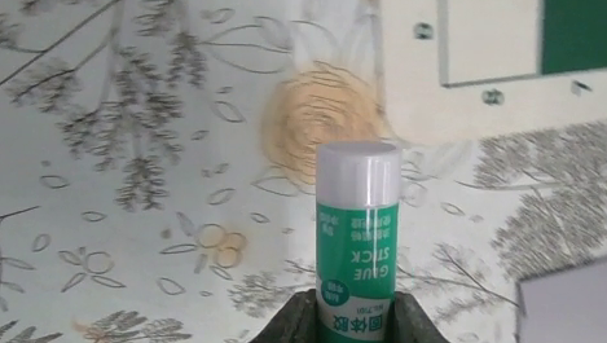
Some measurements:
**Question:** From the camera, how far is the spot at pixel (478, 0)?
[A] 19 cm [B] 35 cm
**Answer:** A

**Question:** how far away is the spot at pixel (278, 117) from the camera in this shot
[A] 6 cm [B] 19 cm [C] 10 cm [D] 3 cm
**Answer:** B

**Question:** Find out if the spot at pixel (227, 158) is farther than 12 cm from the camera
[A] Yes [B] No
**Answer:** A

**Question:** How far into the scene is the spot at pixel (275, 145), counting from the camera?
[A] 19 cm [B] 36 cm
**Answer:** A

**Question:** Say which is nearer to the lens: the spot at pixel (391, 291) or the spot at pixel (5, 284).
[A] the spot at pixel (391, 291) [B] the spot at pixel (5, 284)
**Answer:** A

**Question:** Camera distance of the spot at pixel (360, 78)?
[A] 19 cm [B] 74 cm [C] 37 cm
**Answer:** A

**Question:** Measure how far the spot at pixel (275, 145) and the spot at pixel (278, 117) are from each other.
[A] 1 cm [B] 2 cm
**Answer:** A

